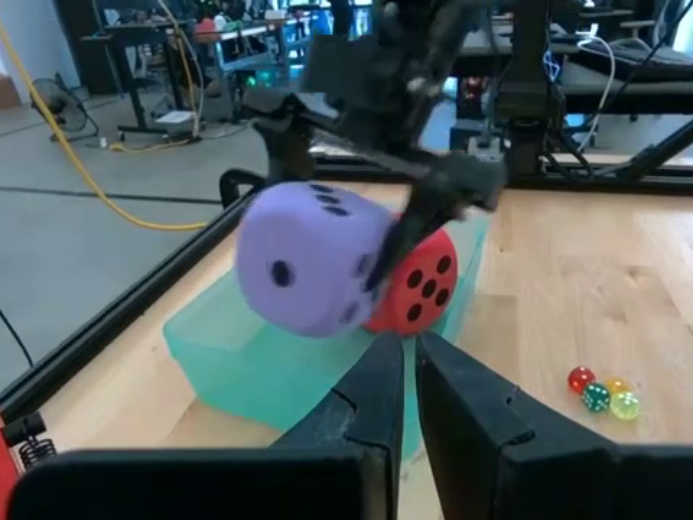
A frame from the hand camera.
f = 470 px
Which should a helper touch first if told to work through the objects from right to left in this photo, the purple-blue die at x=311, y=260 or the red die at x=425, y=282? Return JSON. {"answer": "the red die"}
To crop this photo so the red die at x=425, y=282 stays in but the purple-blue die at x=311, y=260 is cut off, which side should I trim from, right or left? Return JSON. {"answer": "left"}
